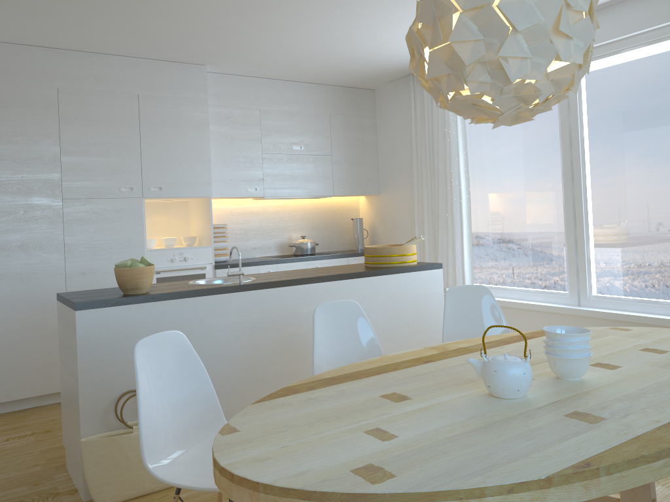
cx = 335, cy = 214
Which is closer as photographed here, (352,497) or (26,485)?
(352,497)

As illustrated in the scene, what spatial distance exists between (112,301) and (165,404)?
3.18 feet

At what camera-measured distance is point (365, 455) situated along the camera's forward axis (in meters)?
1.36

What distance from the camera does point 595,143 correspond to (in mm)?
4293

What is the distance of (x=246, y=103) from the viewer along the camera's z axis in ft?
18.0

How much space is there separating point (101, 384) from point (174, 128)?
260 centimetres

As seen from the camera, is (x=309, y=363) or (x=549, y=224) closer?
(x=309, y=363)

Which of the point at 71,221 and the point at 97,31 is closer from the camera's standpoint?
the point at 97,31

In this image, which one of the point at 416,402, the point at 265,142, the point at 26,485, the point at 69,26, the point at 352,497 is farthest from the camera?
the point at 265,142

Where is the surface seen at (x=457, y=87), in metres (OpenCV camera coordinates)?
(0.40, -0.41, 1.88)

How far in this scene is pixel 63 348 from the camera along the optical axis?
10.3 feet

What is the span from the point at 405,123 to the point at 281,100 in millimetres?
1281

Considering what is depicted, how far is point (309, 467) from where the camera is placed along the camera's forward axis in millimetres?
1311

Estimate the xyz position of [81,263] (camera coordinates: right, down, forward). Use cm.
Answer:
(-195, 37, 446)

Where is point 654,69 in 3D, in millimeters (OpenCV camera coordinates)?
(2163, -981, 3918)

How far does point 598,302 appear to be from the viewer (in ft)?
14.1

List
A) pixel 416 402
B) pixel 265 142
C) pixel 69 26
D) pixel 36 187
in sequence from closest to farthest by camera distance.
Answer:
pixel 416 402, pixel 69 26, pixel 36 187, pixel 265 142

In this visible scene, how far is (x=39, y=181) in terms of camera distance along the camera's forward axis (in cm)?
432

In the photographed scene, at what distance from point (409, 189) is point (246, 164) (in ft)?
5.49

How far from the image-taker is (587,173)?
4.35 metres

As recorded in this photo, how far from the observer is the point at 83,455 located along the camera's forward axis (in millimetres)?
2676

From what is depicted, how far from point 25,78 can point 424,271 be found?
3248mm

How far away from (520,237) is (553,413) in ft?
11.4
